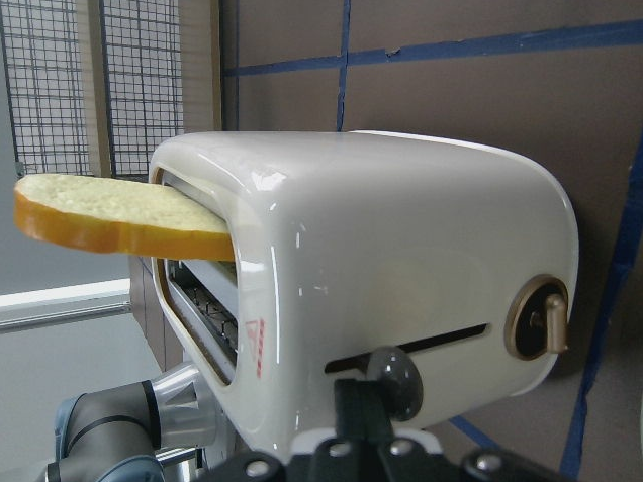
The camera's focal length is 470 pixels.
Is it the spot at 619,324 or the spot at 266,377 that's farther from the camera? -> I'd go with the spot at 619,324.
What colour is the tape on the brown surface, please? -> Blue
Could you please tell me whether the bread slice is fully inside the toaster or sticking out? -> The bread slice is sticking out of the toaster slot.
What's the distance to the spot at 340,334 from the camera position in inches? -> I'd say 6.3 in.
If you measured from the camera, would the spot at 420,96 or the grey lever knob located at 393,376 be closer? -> Pretty sure it's the grey lever knob located at 393,376.
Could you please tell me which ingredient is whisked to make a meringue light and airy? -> Egg whites
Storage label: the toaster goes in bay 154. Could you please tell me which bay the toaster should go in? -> Bay 154
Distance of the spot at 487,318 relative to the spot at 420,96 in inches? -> It's about 7.1 in.
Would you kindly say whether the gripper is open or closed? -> Closed
